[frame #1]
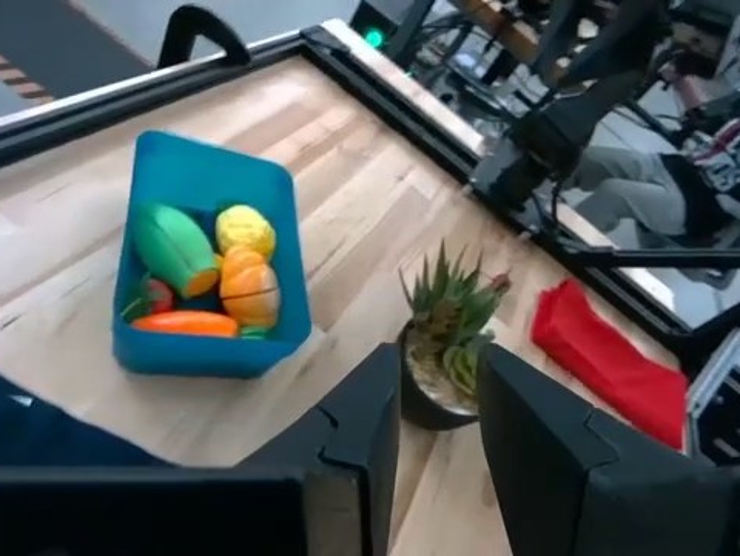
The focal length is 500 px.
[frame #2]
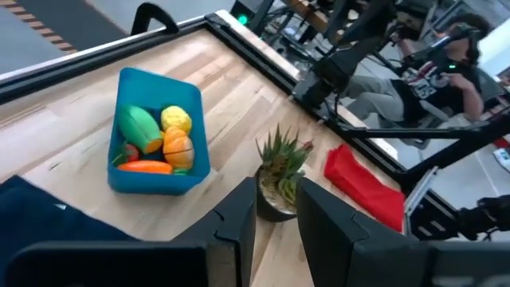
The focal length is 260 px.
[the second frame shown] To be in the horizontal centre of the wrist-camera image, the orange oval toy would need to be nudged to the right.
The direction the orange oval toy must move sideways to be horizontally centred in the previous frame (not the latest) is right.
